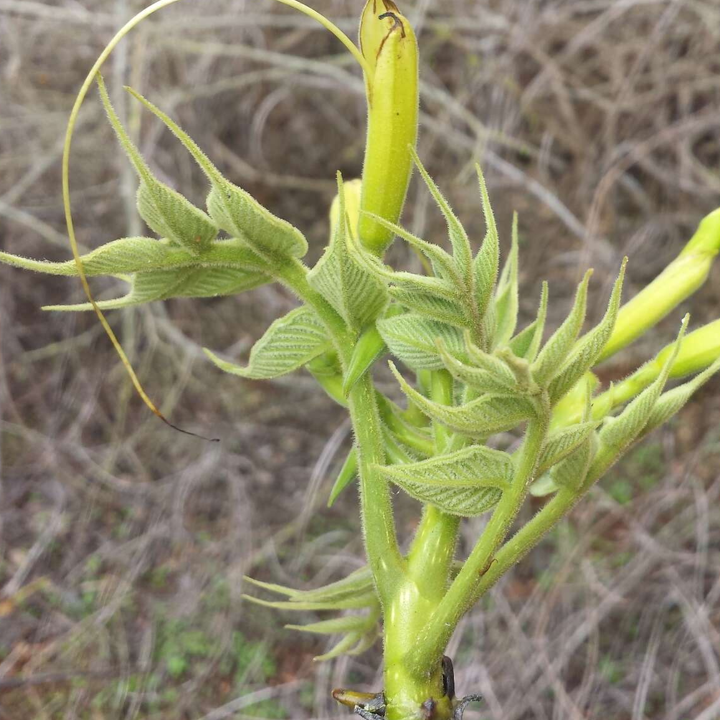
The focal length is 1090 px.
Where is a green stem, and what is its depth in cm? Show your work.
Location: (482, 551)
Opposite edges: (423, 661), (546, 418)
Span in the image = √((546 − 423)² + (661 − 418)²) = 272 px
Physical span ≈ 3.4 cm
Depth = focal length × physical span ÷ span in the image = 1090 × 3.4 ÷ 272 = 13.6 cm
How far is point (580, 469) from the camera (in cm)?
13.5
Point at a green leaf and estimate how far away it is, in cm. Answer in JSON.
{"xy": [120, 256], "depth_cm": 13.7}
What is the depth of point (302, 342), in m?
0.147
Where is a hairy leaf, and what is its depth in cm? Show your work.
Location: (179, 286)
Opposite edges: (43, 309), (265, 273)
Span in the image = √((265 − 43)² + (309 − 273)²) = 225 px
Physical span ≈ 3.0 cm
Depth = focal length × physical span ÷ span in the image = 1090 × 3.0 ÷ 225 = 14.5 cm
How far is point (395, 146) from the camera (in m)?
0.147
